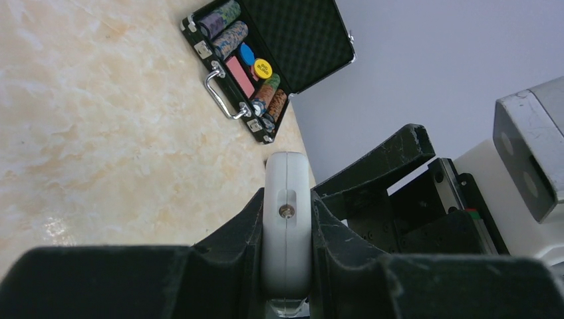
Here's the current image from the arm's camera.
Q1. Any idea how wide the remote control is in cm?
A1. 1.6

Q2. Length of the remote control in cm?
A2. 5.1

